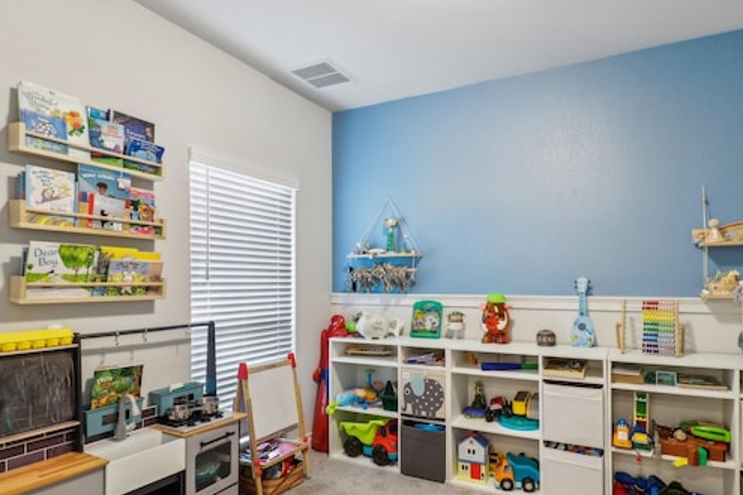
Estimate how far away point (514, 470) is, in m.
2.830
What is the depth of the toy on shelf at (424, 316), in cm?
335.9
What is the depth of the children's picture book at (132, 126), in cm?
228.5
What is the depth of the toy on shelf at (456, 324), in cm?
328.5
